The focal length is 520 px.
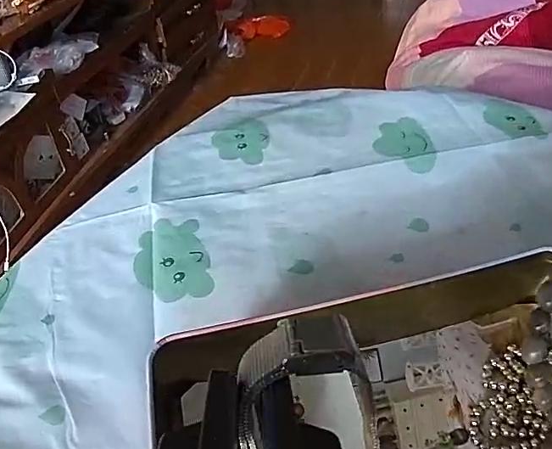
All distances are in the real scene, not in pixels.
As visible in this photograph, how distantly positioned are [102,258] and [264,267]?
0.102 meters

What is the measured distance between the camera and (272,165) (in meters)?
0.363

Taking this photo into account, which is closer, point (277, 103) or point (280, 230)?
point (280, 230)

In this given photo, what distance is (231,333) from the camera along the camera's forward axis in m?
0.215

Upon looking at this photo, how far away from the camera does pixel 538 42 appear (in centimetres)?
67.4

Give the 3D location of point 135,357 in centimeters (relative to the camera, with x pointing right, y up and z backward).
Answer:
(-7.2, -6.9, -25.7)

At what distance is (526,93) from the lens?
0.514 metres

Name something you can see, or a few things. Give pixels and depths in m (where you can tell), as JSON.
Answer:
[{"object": "open gold-coloured tin", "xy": [407, 294], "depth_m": 0.224}, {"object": "cloth-covered table", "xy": [279, 191], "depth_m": 0.343}, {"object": "metal watch", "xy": [321, 350]}, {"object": "grey bead bracelet", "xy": [540, 345]}, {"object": "cluttered wooden TV cabinet", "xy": [74, 81], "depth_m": 1.262}, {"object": "shiny metal bead chain", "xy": [516, 407]}]

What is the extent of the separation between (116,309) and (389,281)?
153 millimetres

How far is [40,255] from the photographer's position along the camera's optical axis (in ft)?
1.043

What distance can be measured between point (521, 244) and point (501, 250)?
0.015 m

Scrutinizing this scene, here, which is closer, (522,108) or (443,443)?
(443,443)

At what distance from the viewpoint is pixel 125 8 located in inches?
60.47

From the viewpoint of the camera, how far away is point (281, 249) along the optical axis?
0.308 m

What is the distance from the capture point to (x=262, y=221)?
325 millimetres

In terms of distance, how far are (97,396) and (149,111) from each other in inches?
56.74

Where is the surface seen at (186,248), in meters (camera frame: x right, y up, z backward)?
(-0.053, -0.014, -0.311)

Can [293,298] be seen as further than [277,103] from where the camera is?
No
